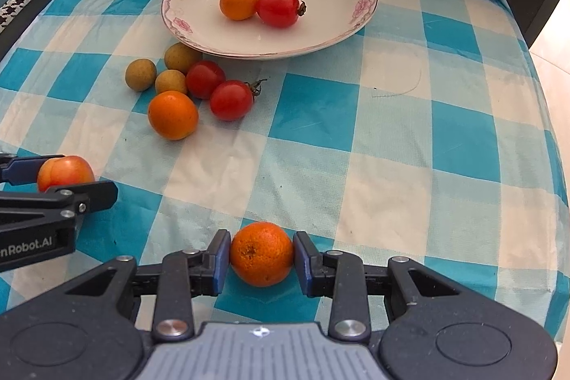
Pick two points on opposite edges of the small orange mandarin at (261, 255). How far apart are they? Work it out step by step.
True span ≈ 3.1 cm
Edge pixels: (261, 221), (261, 287)
Apparent span = 287 − 221 = 66 px
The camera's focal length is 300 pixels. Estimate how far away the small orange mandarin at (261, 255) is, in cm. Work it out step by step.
Distance = focal length × true span ÷ apparent span = 300 × 3.1 ÷ 66 = 14.1 cm
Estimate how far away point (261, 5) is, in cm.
22.0
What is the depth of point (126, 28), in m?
0.264
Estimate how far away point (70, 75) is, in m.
0.245
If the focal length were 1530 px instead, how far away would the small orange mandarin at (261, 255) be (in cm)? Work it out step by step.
Distance = focal length × true span ÷ apparent span = 1530 × 3.1 ÷ 66 = 71.9 cm
